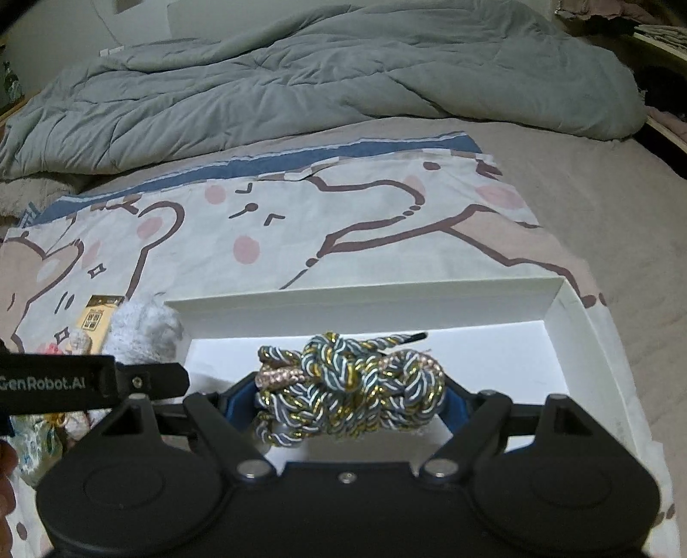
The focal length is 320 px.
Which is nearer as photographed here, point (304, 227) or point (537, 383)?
point (537, 383)

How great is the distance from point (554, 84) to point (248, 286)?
808 mm

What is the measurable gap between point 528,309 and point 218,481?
246 millimetres

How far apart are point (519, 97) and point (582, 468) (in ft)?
2.44

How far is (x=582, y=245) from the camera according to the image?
32.1 cm

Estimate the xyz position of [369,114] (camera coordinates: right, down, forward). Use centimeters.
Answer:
(3.7, -36.2, 55.5)

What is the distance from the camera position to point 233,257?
0.32m

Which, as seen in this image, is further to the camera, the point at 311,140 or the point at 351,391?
the point at 311,140

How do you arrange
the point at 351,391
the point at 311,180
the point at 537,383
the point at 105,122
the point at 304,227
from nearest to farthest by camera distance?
the point at 351,391 < the point at 537,383 < the point at 304,227 < the point at 311,180 < the point at 105,122

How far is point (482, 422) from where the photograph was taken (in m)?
0.07

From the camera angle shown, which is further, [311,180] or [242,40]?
[242,40]

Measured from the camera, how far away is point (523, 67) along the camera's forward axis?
54.6cm

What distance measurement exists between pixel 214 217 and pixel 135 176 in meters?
0.36

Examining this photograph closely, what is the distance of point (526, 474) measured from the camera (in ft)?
0.16

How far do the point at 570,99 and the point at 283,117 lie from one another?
26.21 inches

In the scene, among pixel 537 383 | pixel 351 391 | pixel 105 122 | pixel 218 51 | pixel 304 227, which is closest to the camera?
pixel 351 391

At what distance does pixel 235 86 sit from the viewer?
525mm

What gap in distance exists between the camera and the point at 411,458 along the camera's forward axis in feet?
0.59

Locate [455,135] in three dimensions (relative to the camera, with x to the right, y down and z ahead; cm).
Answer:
(18.3, -28.3, 48.4)

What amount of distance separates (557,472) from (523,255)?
27.7cm

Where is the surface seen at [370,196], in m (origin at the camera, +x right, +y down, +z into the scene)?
(0.024, -0.120, 0.365)

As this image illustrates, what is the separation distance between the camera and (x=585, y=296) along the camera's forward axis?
0.740 ft

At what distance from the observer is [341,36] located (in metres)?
0.62
